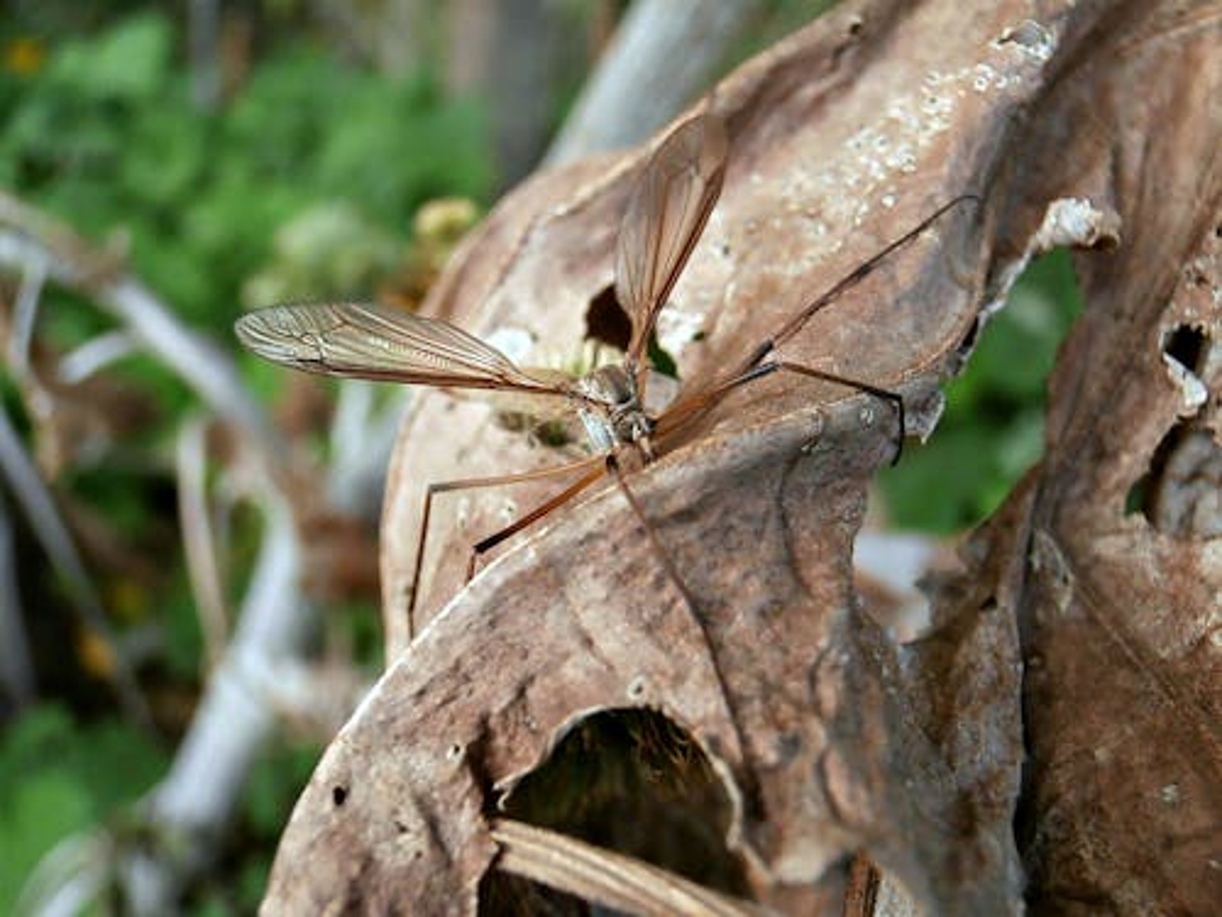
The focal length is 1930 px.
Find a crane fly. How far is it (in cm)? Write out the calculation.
Position in the image: (592, 392)
Edge pixels: (250, 348), (959, 201)
Size in pixels = √((959 − 250)² + (348 − 201)²) = 724 px
Actual size ≈ 4.0 cm
Distance = focal length × actual size ÷ size in pixels = 1930 × 4.0 ÷ 724 = 10.7 cm
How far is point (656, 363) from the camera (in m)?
0.109
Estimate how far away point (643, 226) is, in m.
0.107
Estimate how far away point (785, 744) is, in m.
0.083
